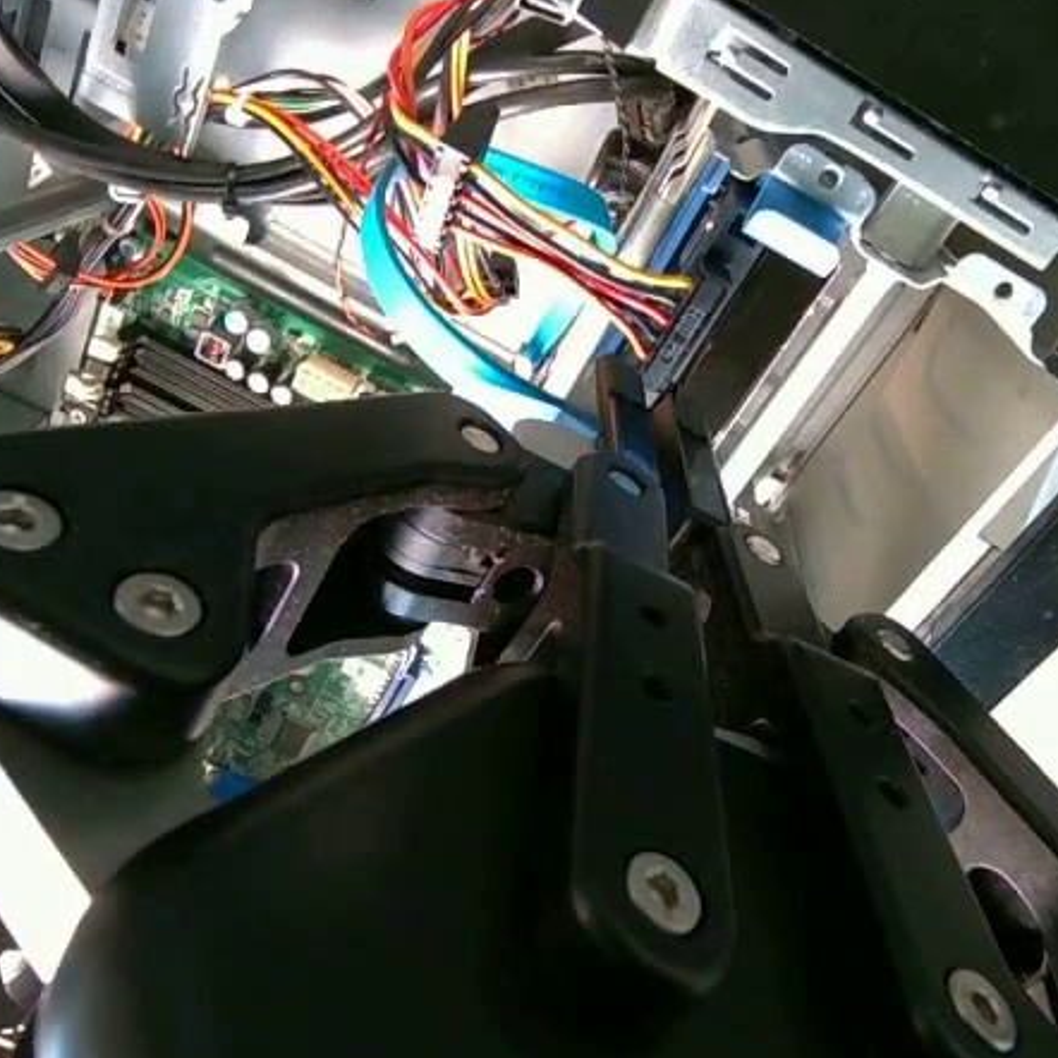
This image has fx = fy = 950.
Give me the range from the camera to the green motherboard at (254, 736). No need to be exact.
43 centimeters.
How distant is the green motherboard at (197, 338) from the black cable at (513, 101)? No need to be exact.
16 centimeters.
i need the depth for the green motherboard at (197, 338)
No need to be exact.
33 centimeters.
